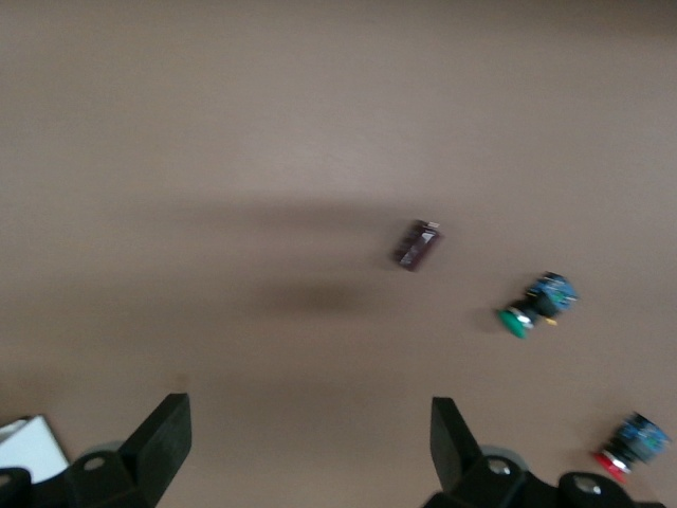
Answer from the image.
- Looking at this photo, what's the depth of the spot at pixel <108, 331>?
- Approximately 46.5 cm.
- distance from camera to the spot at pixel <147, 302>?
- 46.0 cm.
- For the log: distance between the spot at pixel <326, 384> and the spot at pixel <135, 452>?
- They're about 38.4 cm apart.
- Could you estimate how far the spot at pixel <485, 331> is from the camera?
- That's 47.5 cm.
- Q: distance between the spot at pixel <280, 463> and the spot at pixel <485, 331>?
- That's roughly 29.4 cm.
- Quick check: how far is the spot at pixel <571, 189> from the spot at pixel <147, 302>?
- roughly 48.8 cm
